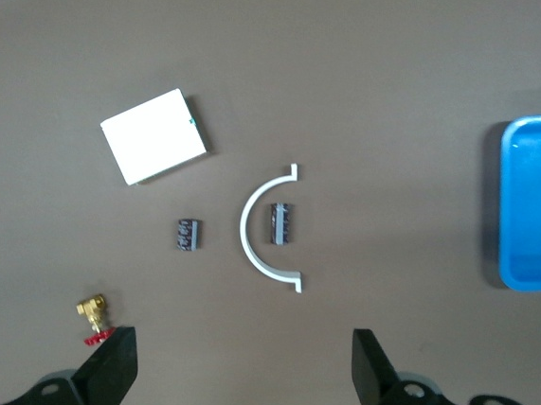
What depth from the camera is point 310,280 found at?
1.954 ft

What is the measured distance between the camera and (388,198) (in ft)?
1.905

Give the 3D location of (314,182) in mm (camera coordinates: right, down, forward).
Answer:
(68, -32, 581)

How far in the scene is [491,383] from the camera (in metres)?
0.607

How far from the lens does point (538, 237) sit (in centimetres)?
57.9

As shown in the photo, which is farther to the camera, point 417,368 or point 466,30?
point 417,368

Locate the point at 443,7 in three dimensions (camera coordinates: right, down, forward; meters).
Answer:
(0.259, -0.292, 0.552)

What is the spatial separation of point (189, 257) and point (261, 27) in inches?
14.83

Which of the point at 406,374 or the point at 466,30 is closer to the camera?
the point at 466,30

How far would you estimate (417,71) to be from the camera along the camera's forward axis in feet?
1.842

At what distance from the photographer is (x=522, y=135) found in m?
0.565

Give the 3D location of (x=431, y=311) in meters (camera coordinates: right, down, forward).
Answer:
(0.264, 0.179, 0.597)

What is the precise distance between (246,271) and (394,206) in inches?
10.14

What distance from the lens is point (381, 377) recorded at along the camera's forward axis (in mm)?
114

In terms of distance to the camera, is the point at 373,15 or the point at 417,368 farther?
the point at 417,368

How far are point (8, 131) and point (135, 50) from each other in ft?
0.803

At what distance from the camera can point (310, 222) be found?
58.7cm

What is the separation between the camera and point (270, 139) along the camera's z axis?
1.889ft

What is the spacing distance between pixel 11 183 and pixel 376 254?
603 mm

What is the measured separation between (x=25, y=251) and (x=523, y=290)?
0.822m

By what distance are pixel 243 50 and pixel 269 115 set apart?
0.348ft
